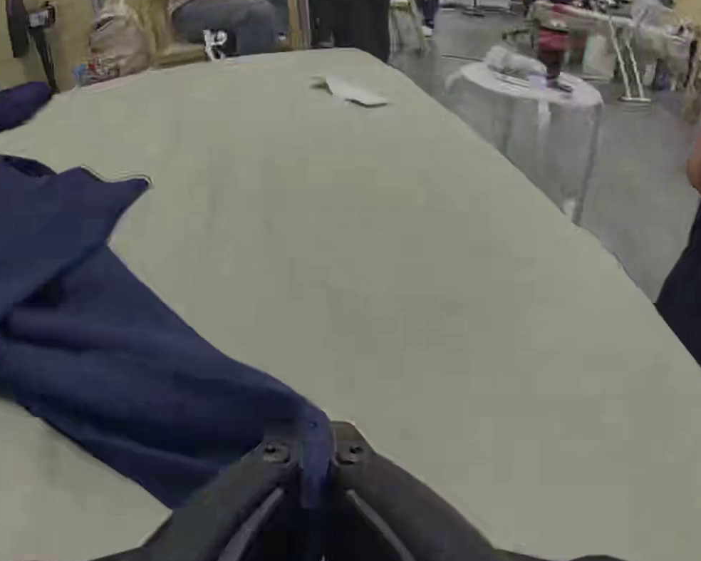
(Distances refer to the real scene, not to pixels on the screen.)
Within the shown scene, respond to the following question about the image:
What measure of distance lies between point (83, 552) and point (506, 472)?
189mm

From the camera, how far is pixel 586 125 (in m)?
0.727

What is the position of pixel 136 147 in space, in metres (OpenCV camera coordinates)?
(-0.261, -0.163, 0.432)

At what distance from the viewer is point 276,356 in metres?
0.212

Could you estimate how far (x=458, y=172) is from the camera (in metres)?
0.373

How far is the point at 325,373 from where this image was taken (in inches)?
8.06

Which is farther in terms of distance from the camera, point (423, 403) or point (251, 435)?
point (423, 403)

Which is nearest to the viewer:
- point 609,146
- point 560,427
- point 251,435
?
point 251,435

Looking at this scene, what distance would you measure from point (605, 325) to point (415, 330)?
127 millimetres

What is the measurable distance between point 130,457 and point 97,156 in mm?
420

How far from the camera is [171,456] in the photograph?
145mm

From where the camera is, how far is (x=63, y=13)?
127.2cm

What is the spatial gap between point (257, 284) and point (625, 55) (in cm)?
333.7

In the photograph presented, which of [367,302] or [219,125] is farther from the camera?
[219,125]

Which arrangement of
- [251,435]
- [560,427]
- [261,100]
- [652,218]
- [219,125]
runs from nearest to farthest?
[251,435], [560,427], [219,125], [261,100], [652,218]

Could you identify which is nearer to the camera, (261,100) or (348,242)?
(348,242)

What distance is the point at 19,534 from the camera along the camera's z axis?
0.120 metres

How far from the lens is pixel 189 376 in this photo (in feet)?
0.550

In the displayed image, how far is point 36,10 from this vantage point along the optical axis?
1144mm

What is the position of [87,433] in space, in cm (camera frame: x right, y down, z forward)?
(-12.1, 7.4, 15.5)

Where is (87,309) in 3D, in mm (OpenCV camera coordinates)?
(-158, 19, 210)

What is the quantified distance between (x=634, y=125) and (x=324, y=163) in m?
2.424

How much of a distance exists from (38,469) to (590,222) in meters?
1.419
